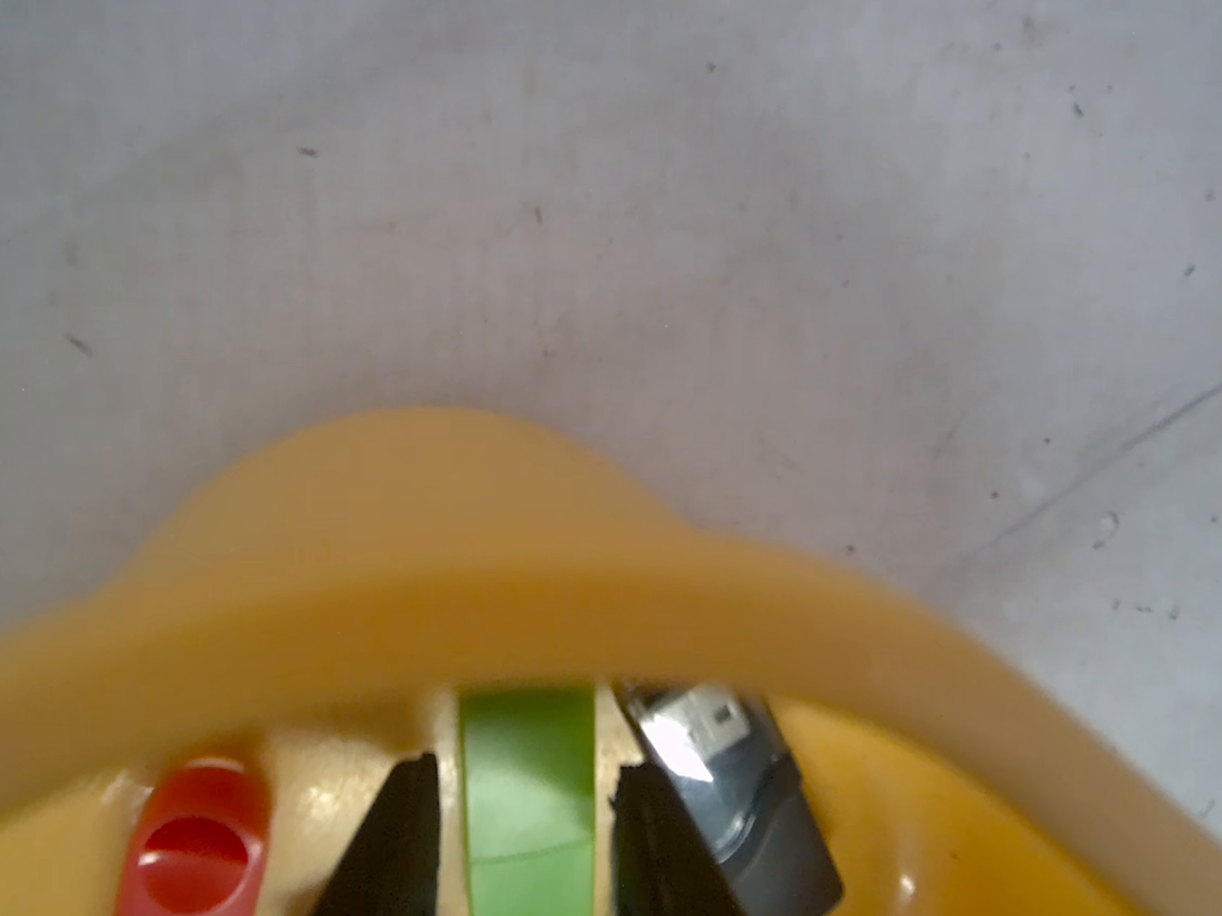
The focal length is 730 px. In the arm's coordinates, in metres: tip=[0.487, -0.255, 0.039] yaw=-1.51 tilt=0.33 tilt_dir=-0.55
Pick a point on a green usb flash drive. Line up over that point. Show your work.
Green usb flash drive: pixel (526, 820)
Going straight down, the gripper lands at: (541, 800)
Offset right in the picture ≈ -0.002 m
Offset up in the picture ≈ -0.003 m
Picture right, in the arm's axes = (cos(yaw), sin(yaw)) = (cos(-1.51), sin(-1.51)) = (0.061, -0.998)
Picture up, in the arm's axes = (-sin(yaw), cos(yaw)) = (0.998, 0.061)
Move = offset right · picture right + offset up · picture up = -0.002 · (0.061, -0.998) + (-0.003) · (0.998, 0.061) = (-0.003, 0.002) m
Goal = tip + move = (0.487, -0.255) + (-0.003, 0.002) = (0.484, -0.253) m
Distance to move = √((-0.003)² + 0.002²) = 0.004 m
Lined up before the move (within 0.02 m)? 0.004 < 0.02, so yes
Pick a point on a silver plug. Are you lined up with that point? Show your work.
Silver plug: pixel (728, 795)
Going straight down, the gripper lands at: (541, 800)
Offset right in the picture ≈ 0.029 m
Offset up in the picture ≈ -0.008 m
Picture right, in the arm's axes = (cos(yaw), sin(yaw)) = (cos(-1.51), sin(-1.51)) = (0.061, -0.998)
Picture up, in the arm's axes = (-sin(yaw), cos(yaw)) = (0.998, 0.061)
Move = offset right · picture right + offset up · picture up = 0.029 · (0.061, -0.998) + (-0.008) · (0.998, 0.061) = (-0.006, -0.029) m
Goal = tip + move = (0.487, -0.255) + (-0.006, -0.029) = (0.481, -0.284) m
Distance to move = √((-0.006)² + (-0.029)²) = 0.030 m
Lined up (within 0.02 m)? 0.030 ≥ 0.02, so no
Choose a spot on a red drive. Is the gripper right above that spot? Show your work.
Red drive: pixel (192, 874)
Going straight down, the gripper lands at: (541, 800)
Offset right in the picture ≈ -0.045 m
Offset up in the picture ≈ -0.007 m
Picture right, in the arm's axes = (cos(yaw), sin(yaw)) = (cos(-1.51), sin(-1.51)) = (0.061, -0.998)
Picture up, in the arm's axes = (-sin(yaw), cos(yaw)) = (0.998, 0.061)
Move = offset right · picture right + offset up · picture up = -0.045 · (0.061, -0.998) + (-0.007) · (0.998, 0.061) = (-0.010, 0.044) m
Goal = tip + move = (0.487, -0.255) + (-0.010, 0.044) = (0.477, -0.211) m
Distance to move = √((-0.010)² + 0.044²) = 0.045 m
Lined up (within 0.02 m)? 0.045 ≥ 0.02, so no
